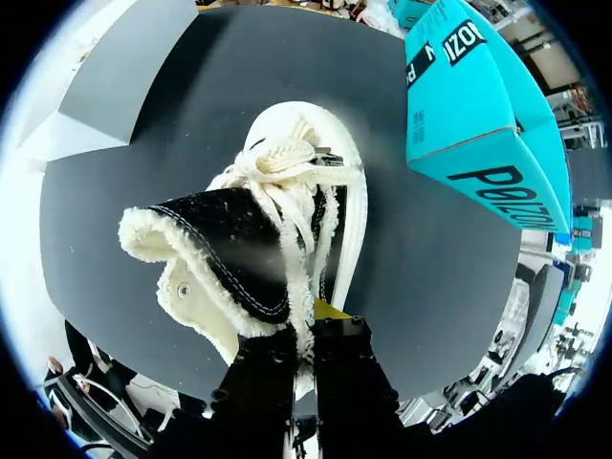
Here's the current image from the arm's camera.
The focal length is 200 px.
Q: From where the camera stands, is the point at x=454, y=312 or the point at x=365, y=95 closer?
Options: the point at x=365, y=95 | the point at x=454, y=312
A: the point at x=365, y=95
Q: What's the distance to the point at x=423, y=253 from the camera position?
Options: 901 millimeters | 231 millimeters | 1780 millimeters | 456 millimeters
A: 231 millimeters
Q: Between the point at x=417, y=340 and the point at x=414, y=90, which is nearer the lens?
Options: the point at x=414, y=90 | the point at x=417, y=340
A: the point at x=414, y=90
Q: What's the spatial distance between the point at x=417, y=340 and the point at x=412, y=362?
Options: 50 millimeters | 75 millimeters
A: 50 millimeters
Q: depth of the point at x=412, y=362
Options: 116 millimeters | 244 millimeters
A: 244 millimeters
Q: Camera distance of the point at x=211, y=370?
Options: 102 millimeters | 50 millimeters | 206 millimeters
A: 206 millimeters
